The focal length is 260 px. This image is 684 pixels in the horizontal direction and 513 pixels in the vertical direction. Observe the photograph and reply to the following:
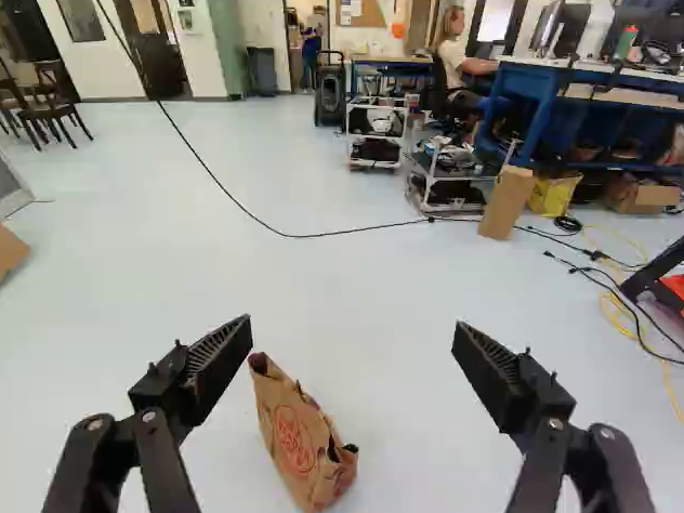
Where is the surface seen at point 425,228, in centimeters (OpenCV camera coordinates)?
(60.1, -19.6, 184.1)

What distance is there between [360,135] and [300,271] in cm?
156.8

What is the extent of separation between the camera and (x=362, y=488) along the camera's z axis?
28.18 inches

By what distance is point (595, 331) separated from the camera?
1169 millimetres

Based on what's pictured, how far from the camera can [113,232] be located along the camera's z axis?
5.611 ft

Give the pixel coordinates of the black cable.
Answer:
[287,235]

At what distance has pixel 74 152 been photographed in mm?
2859

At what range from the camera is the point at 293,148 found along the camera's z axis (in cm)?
302.3

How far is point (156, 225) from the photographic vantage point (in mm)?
1774

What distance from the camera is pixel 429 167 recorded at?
1967mm

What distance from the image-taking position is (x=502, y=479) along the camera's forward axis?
722 mm

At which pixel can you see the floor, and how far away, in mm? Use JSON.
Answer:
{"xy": [137, 267], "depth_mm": 1442}

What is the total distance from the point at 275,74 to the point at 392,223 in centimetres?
466.0

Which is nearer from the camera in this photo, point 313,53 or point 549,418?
point 549,418

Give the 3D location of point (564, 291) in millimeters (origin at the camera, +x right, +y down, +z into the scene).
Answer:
(1249, 198, 1385)

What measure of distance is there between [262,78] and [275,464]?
5853 millimetres

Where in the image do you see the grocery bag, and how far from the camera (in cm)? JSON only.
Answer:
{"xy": [304, 441], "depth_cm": 61.4}

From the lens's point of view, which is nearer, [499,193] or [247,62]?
[499,193]

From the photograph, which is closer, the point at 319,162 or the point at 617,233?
the point at 617,233

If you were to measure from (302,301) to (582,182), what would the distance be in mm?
2776
